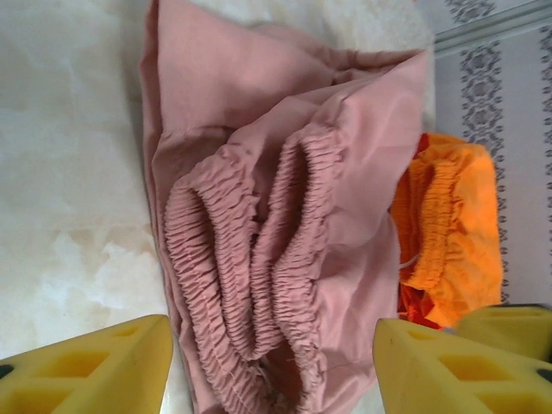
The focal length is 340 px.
Prompt: In image space from the wrist cam, does the gripper go up or down toward the pink cloth at (x=280, y=140)? Answer in a sentence.
Response: As shown by the wrist cam, the gripper reaches the pink cloth at (x=280, y=140) in aim by moving up.

Prompt: how much to nudge the hand left or right for the pink cloth at (x=280, y=140)
Give it in meters. Answer in a sentence.
Response: The left-right offset of the pink cloth at (x=280, y=140) with respect to the end effector is 0.004 m to the right.

Prompt: Estimate how much forward motion is left before the fingertips come level with the pink cloth at (x=280, y=140). Give it in meters. Answer in a sentence.
Response: For the fingertips to be even with the pink cloth at (x=280, y=140), the arm must advance 0.120 m.

